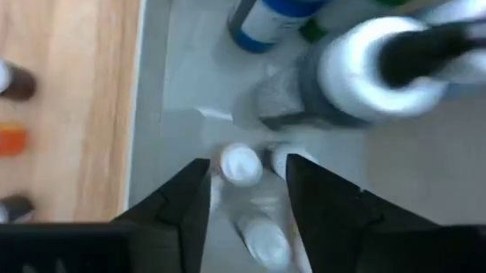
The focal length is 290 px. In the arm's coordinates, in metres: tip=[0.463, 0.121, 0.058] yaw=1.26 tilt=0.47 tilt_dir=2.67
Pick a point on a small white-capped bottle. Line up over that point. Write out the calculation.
Small white-capped bottle: pixel (241, 166)
Where the gripper would land: (242, 161)
Gap right in the image: about 0.000 m
Gap up in the image: about -0.002 m
Image right, in the arm's axes = (cos(yaw), sin(yaw)) = (cos(1.26), sin(1.26)) = (0.306, 0.952)
Image up, in the arm's axes = (-sin(yaw), cos(yaw)) = (-0.952, 0.306)
Move = gap right * image right + gap up * image up = 0.000 * (0.306, 0.952) + (-0.002) * (-0.952, 0.306) = (0.002, -0.001) m
New position = tip + move = (0.463, 0.121) + (0.002, -0.001) = (0.465, 0.120) m
Distance to move = sqrt(0.002^2 + (-0.001)^2) = 0.002 m
Lined up to begin with (within 0.02 m)? 0.002 < 0.02, so yes
